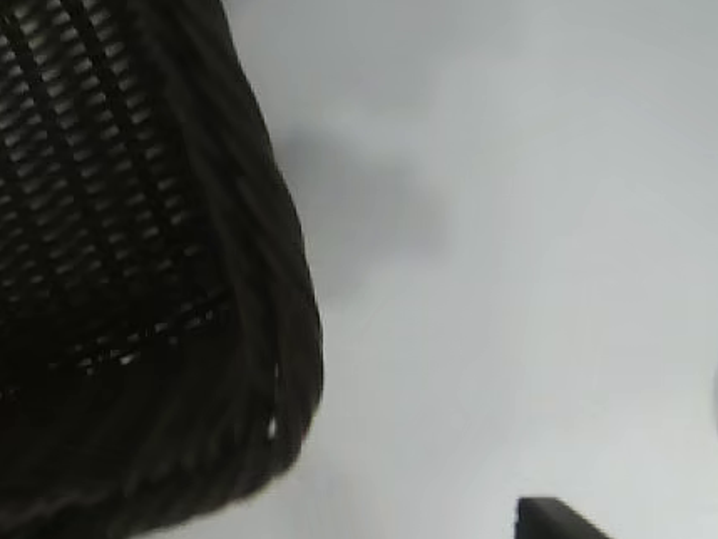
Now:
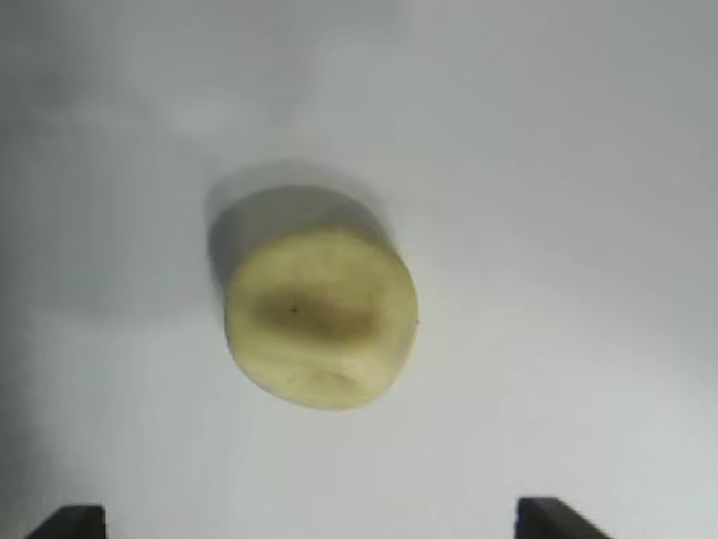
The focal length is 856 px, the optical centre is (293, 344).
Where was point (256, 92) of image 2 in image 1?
out of view
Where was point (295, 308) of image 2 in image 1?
out of view
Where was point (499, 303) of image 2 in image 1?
out of view
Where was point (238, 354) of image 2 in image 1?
out of view
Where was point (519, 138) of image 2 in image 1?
out of view
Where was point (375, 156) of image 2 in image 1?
out of view
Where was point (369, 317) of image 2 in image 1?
out of view
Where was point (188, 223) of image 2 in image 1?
out of view
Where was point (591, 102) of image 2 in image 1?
out of view
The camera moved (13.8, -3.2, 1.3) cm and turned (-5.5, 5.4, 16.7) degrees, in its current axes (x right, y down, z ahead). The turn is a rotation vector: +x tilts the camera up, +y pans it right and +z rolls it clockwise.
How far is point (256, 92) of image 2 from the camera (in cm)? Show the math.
Same point in image 1: out of view, so can't triangulate
Depth ≈ 27.6 cm
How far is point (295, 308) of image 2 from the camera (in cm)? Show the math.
Same point in image 1: out of view, so can't triangulate
Depth ≈ 25.2 cm
